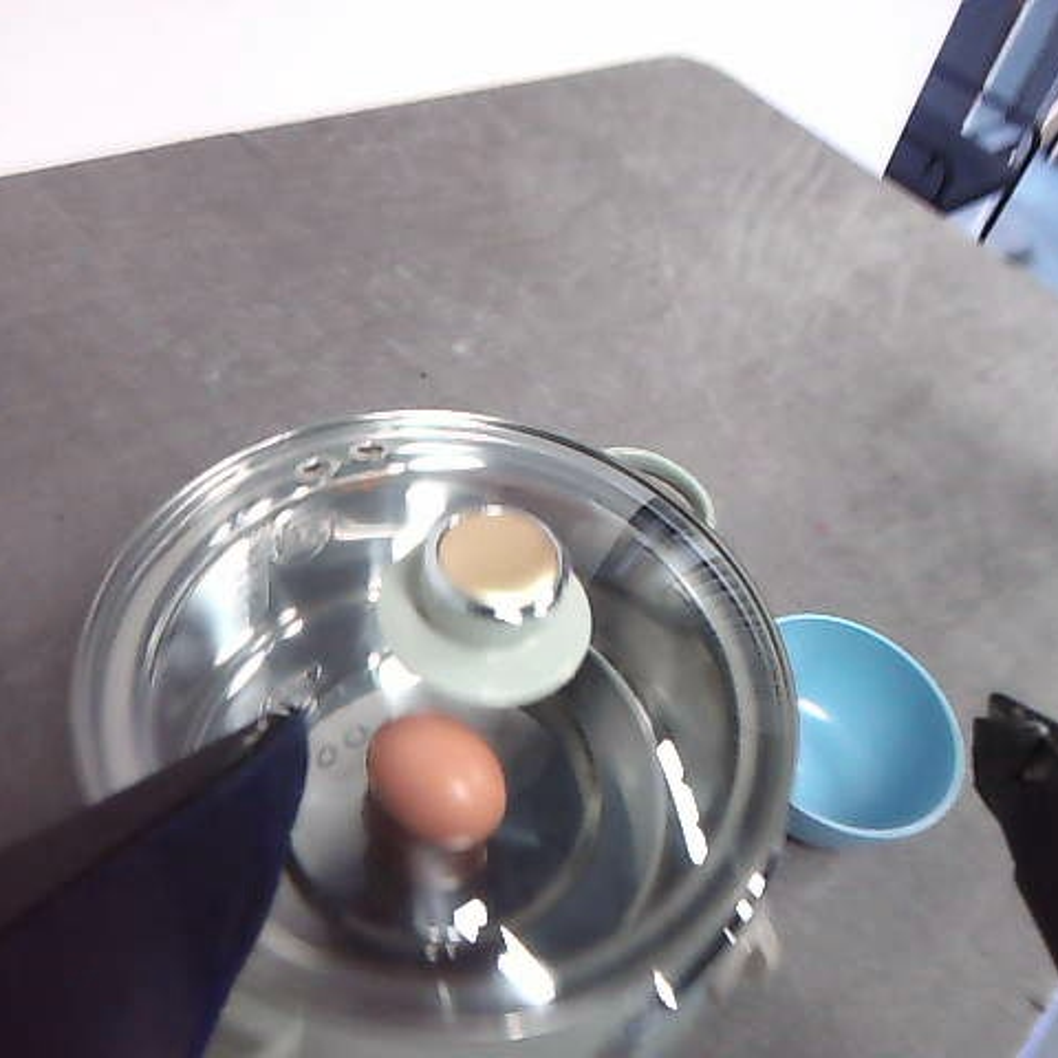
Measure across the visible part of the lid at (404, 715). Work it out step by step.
Actual size ~ 23.9 cm
Edge pixels: (78, 669), (789, 771)
Size in the image = sqrt((789 - 78)**2 + (771 - 669)**2) = 718 px
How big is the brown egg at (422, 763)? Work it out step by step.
Actual size ~ 6.0 cm
Edge pixels: (384, 724), (491, 832)
Size in the image = sqrt((491 - 384)**2 + (832 - 724)**2) = 152 px
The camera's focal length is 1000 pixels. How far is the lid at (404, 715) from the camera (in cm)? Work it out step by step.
Depth = focal length * actual size / size in the image = 1000 * 23.9 / 718 = 33.3 cm
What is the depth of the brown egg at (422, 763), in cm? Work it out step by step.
Depth = focal length * actual size / size in the image = 1000 * 6.0 / 152 = 39.5 cm
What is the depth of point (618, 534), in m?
0.434
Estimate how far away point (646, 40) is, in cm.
104.6
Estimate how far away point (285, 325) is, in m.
0.644
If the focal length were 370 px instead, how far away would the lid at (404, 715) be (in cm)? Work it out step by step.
Depth = focal length * actual size / size in the image = 370 * 23.9 / 718 = 12.3 cm
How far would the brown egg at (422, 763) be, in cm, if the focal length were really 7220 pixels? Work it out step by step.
Depth = focal length * actual size / size in the image = 7220 * 6.0 / 152 = 285.0 cm
